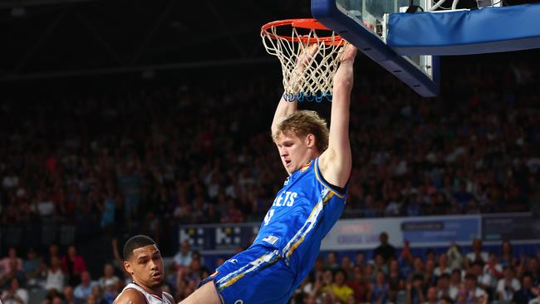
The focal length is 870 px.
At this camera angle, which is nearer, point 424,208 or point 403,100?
point 424,208

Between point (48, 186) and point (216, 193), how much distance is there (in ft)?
13.7

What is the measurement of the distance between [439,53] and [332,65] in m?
0.86

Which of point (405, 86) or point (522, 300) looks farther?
point (405, 86)

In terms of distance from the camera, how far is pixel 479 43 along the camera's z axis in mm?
5926

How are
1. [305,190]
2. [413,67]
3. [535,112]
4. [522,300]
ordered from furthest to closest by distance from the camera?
[535,112] > [522,300] > [413,67] > [305,190]

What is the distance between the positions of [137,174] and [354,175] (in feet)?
16.6

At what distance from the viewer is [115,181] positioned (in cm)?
1906

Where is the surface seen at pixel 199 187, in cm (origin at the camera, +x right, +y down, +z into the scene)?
(-143, 72, 1775)

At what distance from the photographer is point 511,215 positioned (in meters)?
14.3

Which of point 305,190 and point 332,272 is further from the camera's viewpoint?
point 332,272

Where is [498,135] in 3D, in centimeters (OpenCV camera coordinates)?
(444, -31, 1686)

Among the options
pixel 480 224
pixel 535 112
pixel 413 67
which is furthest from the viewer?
pixel 535 112

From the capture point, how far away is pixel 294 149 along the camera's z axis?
568 centimetres

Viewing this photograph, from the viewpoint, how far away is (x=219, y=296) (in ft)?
16.9

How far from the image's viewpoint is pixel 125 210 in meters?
17.9

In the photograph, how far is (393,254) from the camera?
14.2 m

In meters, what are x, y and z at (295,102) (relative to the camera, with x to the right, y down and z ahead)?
(0.19, -0.37, 6.53)

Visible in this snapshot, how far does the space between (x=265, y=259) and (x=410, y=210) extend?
10015 millimetres

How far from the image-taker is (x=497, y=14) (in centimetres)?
592

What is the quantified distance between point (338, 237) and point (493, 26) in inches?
380

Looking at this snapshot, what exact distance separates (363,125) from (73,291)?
731 cm

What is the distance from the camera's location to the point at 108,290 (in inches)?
564
